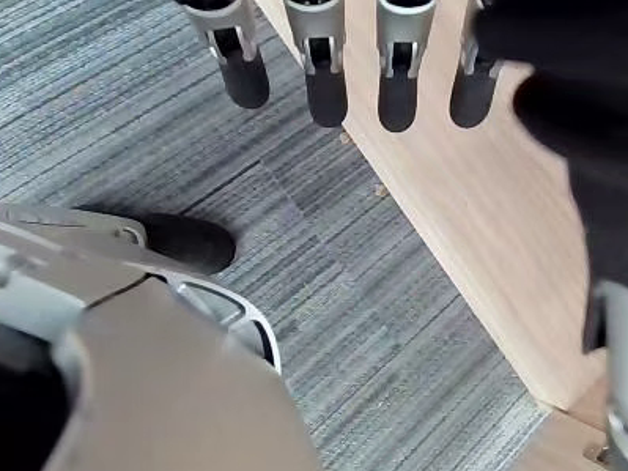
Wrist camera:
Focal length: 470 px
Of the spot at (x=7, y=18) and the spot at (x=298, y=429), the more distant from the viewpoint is the spot at (x=7, y=18).
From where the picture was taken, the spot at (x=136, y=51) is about 56.9 centimetres away.
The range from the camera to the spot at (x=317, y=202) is 61.5 centimetres.
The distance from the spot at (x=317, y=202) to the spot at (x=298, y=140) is 8.1 centimetres.
